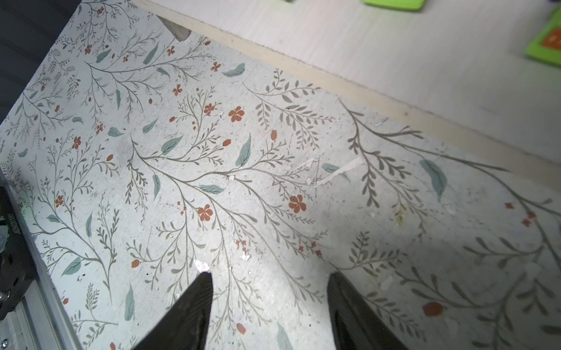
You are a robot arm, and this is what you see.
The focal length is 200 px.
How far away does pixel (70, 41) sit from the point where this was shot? 35.8 cm.
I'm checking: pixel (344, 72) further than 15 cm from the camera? No.
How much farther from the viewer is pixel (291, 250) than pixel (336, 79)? 5.0 cm.
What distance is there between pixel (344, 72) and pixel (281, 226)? 11.1 cm.
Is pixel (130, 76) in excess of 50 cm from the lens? No.
